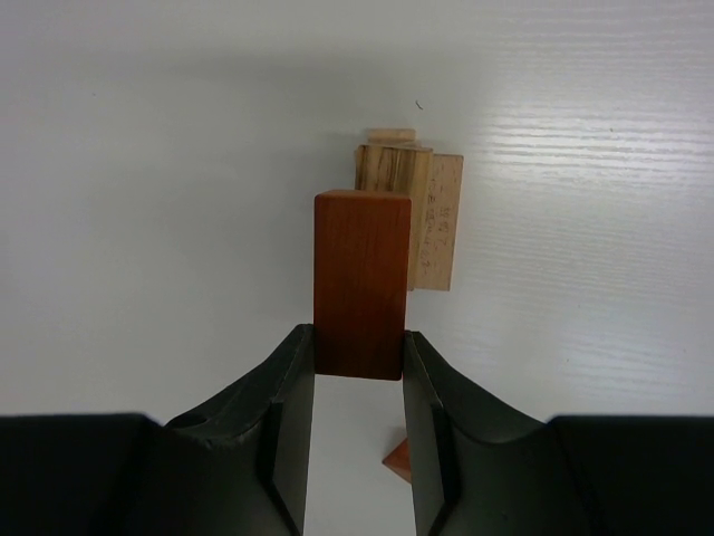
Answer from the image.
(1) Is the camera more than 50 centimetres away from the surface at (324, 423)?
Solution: no
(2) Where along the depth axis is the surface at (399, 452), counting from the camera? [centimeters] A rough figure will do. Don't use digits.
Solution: thirty centimetres
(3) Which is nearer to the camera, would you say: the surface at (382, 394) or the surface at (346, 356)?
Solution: the surface at (346, 356)
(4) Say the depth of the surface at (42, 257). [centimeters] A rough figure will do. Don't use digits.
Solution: thirty-one centimetres
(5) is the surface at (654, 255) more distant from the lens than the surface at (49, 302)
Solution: no
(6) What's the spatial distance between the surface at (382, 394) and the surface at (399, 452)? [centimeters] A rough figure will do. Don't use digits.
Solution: five centimetres
